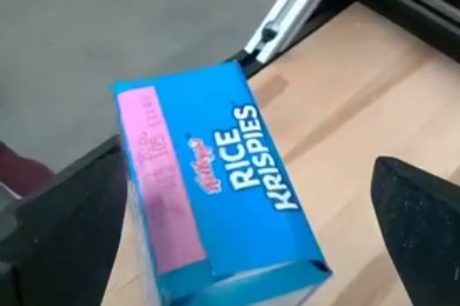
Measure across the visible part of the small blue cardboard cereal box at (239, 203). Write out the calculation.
True size ≈ 3.8 cm
Edge pixels: (136, 220), (296, 194)
Apparent size = √((296 - 136)² + (220 - 194)²) = 162 px
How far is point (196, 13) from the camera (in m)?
1.45
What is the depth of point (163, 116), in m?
0.12
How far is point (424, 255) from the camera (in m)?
0.08
